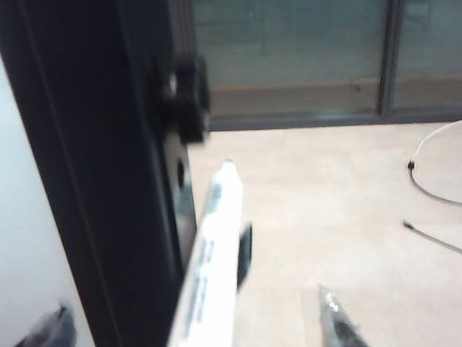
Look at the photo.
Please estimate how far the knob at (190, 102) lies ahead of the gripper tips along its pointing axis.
0.8 in
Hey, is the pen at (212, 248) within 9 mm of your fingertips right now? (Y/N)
N
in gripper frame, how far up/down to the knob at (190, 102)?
up by 1.9 in
